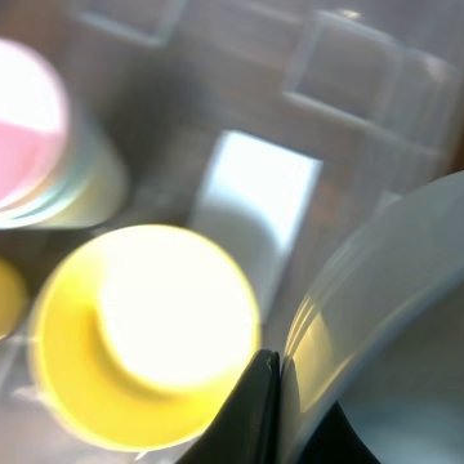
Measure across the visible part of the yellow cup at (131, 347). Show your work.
True size ~ 13.1 cm
Edges: (76, 434), (203, 237)
Size in pixels = sqrt((203 - 76)**2 + (434 - 237)**2) = 234 px
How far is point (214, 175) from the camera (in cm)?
30.1
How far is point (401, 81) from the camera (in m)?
0.321
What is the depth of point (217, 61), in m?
0.315
